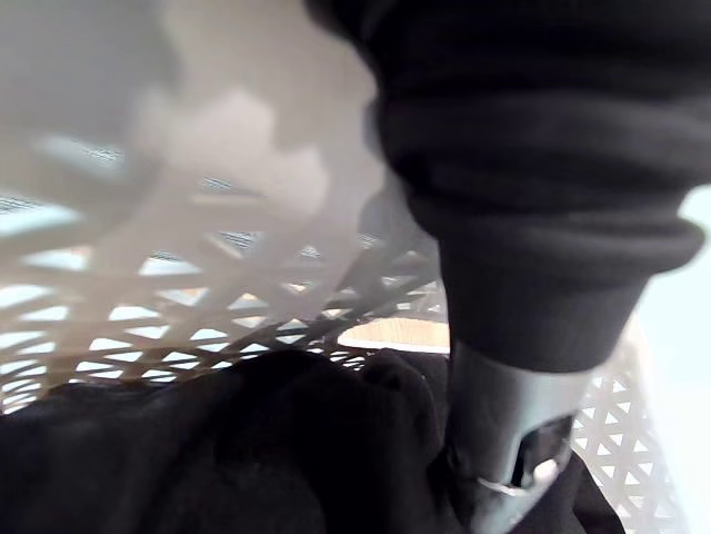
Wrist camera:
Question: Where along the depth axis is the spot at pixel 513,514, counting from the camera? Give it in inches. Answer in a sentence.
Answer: The camera is 2.3 in from the spot at pixel 513,514.

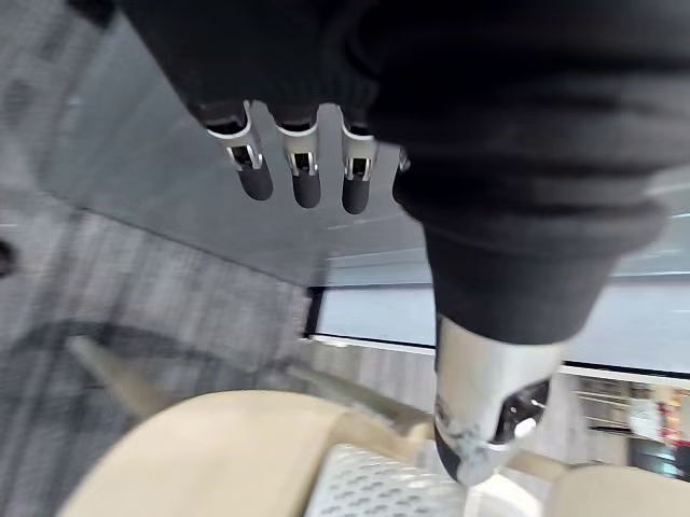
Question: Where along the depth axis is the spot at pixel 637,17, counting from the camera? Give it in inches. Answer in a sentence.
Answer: The camera is 1.6 in from the spot at pixel 637,17.

